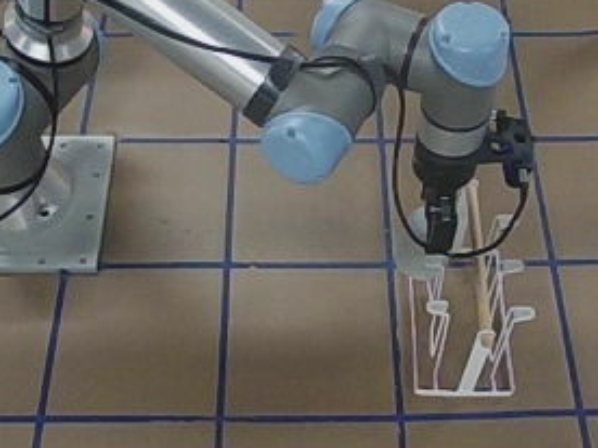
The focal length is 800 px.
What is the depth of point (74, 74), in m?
1.101
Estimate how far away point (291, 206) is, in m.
1.231
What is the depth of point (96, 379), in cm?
109.5
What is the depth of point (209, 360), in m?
1.110
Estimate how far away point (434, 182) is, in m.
0.907
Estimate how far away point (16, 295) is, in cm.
116.0
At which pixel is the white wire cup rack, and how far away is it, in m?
(460, 323), 1.131 m
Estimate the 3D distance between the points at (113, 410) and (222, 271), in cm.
25.6
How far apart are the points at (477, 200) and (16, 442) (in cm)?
67.7
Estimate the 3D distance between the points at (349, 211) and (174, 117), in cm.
34.2
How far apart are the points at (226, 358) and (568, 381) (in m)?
0.469
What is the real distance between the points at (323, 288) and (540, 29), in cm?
66.0
